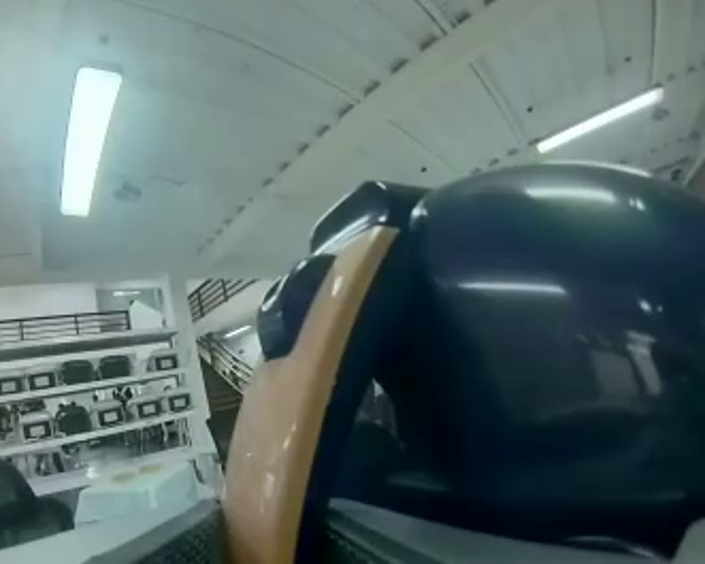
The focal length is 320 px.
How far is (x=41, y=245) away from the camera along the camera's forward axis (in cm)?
197.7

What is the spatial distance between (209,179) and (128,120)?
0.93 meters

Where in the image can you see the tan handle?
(258,518)

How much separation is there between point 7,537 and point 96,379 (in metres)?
2.33

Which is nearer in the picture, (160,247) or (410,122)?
(410,122)

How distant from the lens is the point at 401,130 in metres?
2.73

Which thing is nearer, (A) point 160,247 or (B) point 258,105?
(B) point 258,105

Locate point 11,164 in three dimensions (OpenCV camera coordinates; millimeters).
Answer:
(-2022, -893, 1298)

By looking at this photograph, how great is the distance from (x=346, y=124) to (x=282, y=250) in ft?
7.65

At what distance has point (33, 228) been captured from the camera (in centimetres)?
175.1

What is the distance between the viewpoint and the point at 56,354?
2040mm

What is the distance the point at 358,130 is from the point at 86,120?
5.792 feet

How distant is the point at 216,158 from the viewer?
228.9cm

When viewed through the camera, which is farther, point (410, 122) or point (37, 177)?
point (410, 122)

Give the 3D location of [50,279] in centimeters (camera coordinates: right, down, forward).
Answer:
(-294.9, -17.0, 232.4)

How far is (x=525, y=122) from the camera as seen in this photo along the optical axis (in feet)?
9.91

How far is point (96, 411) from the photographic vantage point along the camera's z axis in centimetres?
200.0

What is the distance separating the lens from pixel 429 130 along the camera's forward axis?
111.43 inches
